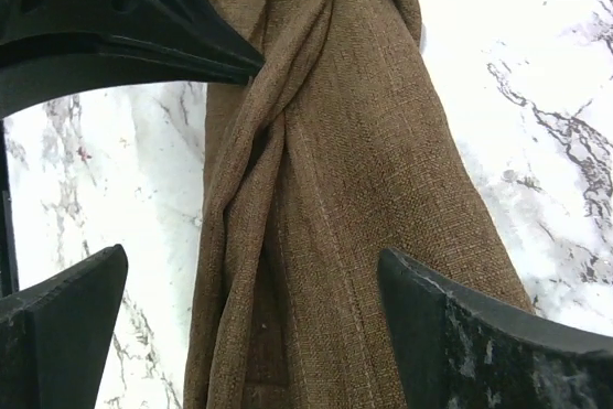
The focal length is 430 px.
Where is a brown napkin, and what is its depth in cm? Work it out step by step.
Pixel: (334, 167)
Edge pixels: (204, 199), (480, 199)
Span in the image = 480 - 204 = 276 px
True span ≈ 10.2 cm
Distance from the camera = focal length * true span / span in the image = 430 * 10.2 / 276 = 15.9 cm
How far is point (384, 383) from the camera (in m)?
0.148
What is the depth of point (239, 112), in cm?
18.0
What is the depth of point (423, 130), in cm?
15.6
